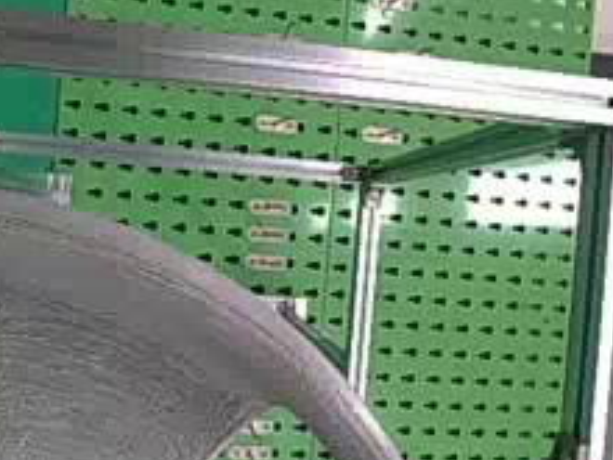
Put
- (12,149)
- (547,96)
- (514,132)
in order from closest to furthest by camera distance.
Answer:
1. (547,96)
2. (514,132)
3. (12,149)

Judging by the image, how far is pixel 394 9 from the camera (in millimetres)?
1146

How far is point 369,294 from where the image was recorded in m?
0.66

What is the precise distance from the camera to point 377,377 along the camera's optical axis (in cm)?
114.1

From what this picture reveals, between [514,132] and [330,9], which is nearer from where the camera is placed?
[514,132]

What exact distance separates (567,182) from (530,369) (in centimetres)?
37.3

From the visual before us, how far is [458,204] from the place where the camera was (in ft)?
3.85

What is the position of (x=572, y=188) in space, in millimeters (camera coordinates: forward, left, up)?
(1224, -519, 82)

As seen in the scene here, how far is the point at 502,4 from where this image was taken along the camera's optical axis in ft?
3.91

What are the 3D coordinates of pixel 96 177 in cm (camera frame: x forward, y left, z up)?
(103.0, 37.0, 9.3)

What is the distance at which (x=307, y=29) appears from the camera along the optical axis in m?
1.11

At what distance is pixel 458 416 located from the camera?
1.17 metres

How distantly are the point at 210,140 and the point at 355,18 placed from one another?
355mm

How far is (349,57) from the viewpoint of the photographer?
25.5 cm

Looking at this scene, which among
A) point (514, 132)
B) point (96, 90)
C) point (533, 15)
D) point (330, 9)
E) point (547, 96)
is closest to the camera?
point (547, 96)

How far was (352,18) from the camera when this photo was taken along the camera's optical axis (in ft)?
3.70

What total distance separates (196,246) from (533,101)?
2.795 feet

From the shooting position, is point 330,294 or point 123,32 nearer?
point 123,32

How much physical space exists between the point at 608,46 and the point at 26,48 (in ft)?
4.64

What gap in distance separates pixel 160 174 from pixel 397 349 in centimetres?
54.6

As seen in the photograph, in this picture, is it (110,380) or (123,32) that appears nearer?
(110,380)

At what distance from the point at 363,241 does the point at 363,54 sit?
42.0 centimetres

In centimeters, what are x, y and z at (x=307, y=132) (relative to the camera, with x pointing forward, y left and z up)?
(111.1, 0.0, 17.9)
